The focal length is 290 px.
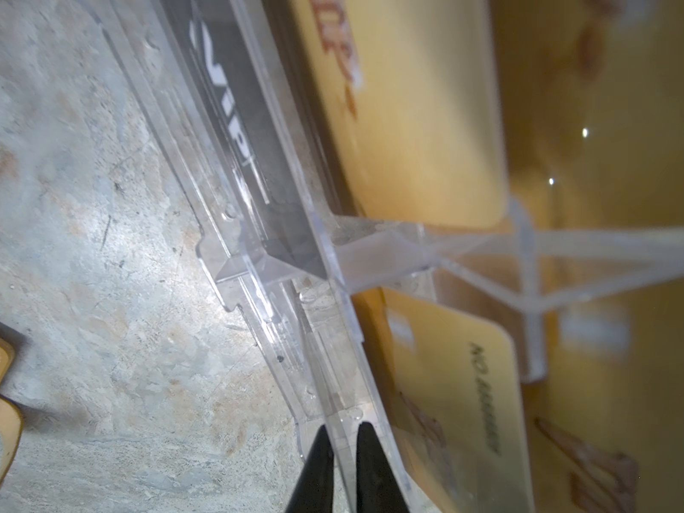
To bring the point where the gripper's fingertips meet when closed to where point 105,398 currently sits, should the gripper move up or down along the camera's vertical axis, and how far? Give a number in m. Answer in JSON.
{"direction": "down", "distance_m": 0.021}

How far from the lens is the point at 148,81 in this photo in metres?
0.119

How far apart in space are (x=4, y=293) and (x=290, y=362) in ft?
0.479

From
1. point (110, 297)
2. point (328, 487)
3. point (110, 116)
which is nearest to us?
point (328, 487)

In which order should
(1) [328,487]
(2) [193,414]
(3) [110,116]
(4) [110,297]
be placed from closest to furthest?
(1) [328,487], (3) [110,116], (4) [110,297], (2) [193,414]

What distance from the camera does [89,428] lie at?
16.9 centimetres

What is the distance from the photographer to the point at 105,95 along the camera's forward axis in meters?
0.120

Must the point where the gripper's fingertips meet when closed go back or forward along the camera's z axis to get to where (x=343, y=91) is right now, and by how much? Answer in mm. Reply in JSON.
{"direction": "back", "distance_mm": 40}

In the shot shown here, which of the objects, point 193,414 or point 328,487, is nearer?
point 328,487

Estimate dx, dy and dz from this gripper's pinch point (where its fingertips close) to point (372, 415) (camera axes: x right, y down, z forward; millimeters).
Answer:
(17, 30, 68)

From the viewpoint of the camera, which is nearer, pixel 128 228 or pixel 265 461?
pixel 128 228

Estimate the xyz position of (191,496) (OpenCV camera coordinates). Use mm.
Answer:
(-102, 152, 187)

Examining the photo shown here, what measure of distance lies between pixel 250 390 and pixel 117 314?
0.258 feet

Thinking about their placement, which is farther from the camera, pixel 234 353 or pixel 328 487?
pixel 234 353

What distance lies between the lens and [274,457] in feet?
0.583

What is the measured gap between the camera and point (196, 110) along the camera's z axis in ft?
0.398

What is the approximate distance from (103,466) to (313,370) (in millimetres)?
154

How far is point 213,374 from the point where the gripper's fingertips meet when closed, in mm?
99

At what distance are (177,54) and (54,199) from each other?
83mm

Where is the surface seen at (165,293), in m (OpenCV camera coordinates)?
(-0.089, 0.018, 0.145)

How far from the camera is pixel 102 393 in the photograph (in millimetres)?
161

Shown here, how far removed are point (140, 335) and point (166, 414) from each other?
51 mm

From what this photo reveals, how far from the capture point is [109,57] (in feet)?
0.381

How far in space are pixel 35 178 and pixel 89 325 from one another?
0.228 ft

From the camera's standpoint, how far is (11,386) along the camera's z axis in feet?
0.521

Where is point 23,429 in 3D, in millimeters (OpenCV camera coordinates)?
(-192, 98, 168)

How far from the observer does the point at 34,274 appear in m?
0.140
